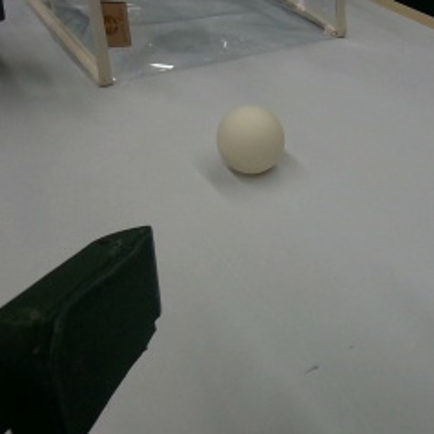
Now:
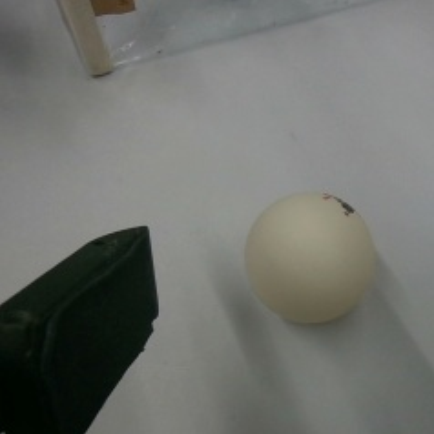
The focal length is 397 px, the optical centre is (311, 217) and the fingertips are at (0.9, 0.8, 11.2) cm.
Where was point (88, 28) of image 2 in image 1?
[103, 54]
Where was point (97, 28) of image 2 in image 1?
[108, 54]
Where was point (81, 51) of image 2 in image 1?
[95, 69]
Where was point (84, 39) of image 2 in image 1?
[100, 60]
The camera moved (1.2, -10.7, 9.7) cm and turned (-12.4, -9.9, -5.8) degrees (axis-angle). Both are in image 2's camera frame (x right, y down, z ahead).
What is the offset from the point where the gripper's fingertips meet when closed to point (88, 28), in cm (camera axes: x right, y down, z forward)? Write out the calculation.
Same point in image 1: (103, 54)
Lens distortion: small
Without the rotation = (103, 54) rotated by (12.4, 9.9, 5.8) degrees = (187, -60)
Disparity in x = 187 - 88 = 99 px
Pixels from centre = 187 - 311 = -124 px
Depth = (focal length * move right - pixels from centre * move ahead) / disparity = (397 * 1.2 - (-124) * 9.7) / 99 = (476.4 - (-1202.8)) / 99 = 1679.2 / 99 = 17.0 cm
Right of the camera ~ -9.7 cm
Down from the camera ~ -8.2 cm
From the fingertips = (right, down, depth) - fingertips = (-9.7, -8.2, 17.0) - (0.9, 0.8, 11.2) = (-10.6, -9.0, 5.8) cm
If I closed now, would that point be between the fingertips? no
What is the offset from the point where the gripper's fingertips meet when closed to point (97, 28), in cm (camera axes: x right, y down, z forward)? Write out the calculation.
Same point in image 1: (108, 54)
Lens distortion: small
Without the rotation = (108, 54) rotated by (12.4, 9.9, 5.8) degrees = (192, -60)
Disparity in x = 192 - 97 = 95 px
Pixels from centre = 192 - 311 = -119 px
Depth = (focal length * move right - pixels from centre * move ahead) / disparity = (397 * 1.2 - (-119) * 9.7) / 95 = (476.4 - (-1154.3)) / 95 = 1630.7 / 95 = 17.2 cm
Right of the camera ~ -9.4 cm
Down from the camera ~ -8.3 cm
From the fingertips = (right, down, depth) - fingertips = (-9.4, -8.3, 17.2) - (0.9, 0.8, 11.2) = (-10.3, -9.1, 6.0) cm
If I closed now, would that point be between the fingertips? no
